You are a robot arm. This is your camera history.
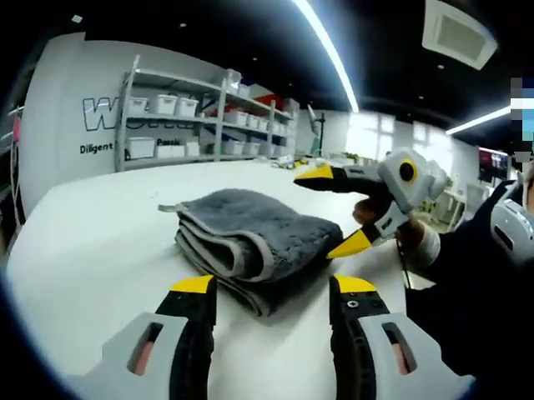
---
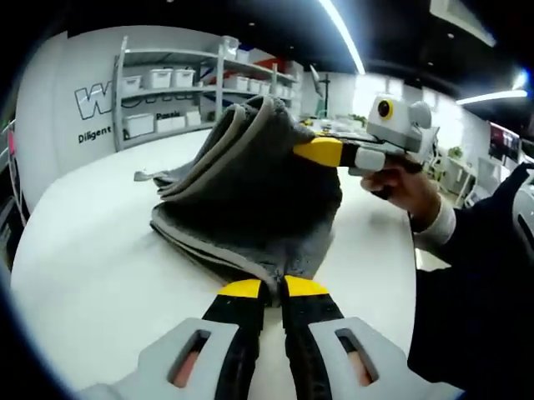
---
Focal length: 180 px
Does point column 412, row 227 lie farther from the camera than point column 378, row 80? No
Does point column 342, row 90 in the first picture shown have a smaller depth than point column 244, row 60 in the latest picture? No
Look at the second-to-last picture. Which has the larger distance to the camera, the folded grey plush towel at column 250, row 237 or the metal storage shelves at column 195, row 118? The metal storage shelves
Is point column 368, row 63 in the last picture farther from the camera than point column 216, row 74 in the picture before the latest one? Yes
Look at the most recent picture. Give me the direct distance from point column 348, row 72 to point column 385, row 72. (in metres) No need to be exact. 1.3 meters
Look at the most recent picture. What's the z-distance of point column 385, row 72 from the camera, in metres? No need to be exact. 3.4 meters
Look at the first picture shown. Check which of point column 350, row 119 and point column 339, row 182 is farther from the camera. Point column 350, row 119
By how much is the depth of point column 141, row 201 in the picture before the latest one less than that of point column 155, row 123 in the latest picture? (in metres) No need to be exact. 1.5 meters
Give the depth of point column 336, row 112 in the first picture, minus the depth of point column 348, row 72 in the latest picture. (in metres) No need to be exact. 1.0 meters
